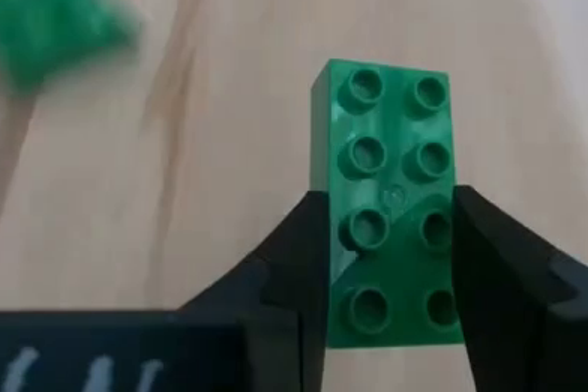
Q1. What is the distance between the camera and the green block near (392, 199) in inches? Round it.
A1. 4 inches.

